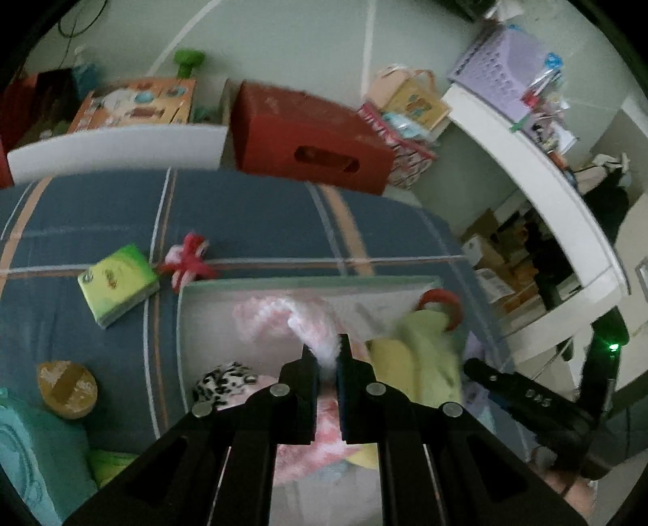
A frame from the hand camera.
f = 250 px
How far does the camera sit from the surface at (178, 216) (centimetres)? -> 22.0
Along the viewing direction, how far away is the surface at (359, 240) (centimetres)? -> 32.2
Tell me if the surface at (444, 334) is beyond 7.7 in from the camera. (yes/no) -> Yes.
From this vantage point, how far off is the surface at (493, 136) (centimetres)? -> 44.8
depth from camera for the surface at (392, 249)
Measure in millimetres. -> 343
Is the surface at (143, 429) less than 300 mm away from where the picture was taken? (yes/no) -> Yes.
